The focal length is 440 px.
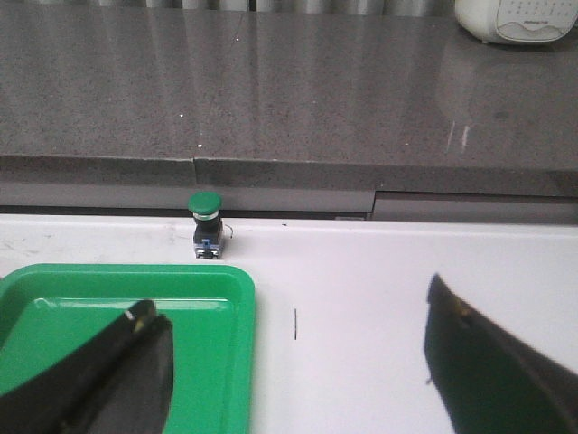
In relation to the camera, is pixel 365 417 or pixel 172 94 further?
pixel 172 94

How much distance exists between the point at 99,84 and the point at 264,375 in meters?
0.515

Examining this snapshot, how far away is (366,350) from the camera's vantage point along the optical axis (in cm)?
43.9

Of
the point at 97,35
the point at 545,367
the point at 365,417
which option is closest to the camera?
the point at 545,367

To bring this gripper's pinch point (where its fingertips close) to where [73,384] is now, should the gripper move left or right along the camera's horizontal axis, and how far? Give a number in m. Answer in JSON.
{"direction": "left", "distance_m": 0.039}

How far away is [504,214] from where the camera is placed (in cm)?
59.2

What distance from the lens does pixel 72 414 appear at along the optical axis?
69 mm

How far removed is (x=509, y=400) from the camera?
75 millimetres

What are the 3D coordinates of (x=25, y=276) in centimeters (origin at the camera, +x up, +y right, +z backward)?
(-7.2, -26.9, -46.3)

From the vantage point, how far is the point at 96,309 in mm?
467

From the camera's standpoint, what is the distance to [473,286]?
0.508m

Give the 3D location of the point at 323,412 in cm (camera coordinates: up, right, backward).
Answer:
(-17.9, 3.3, -39.0)

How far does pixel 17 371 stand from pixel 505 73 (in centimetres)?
81.3

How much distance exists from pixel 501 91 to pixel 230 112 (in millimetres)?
431

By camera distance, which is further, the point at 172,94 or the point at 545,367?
the point at 172,94

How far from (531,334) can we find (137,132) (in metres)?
0.511

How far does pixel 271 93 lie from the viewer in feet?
2.247

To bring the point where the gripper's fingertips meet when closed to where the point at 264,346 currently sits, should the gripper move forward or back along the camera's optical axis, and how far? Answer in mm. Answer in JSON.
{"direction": "forward", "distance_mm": 323}

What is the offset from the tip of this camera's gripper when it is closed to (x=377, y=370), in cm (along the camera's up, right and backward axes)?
(-12.3, 8.3, -30.6)

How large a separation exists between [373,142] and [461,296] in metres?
0.214

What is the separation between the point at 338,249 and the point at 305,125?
17.6 centimetres

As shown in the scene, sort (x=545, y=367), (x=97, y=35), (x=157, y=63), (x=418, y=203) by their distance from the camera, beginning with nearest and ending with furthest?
(x=545, y=367) → (x=418, y=203) → (x=157, y=63) → (x=97, y=35)

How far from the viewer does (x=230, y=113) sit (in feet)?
2.062

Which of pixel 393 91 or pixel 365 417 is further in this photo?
pixel 393 91

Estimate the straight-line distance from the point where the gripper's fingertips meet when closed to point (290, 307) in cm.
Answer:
36.9

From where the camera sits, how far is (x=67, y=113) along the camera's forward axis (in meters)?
0.612

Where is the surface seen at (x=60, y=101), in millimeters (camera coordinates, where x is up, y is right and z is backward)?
(149, -322, -638)
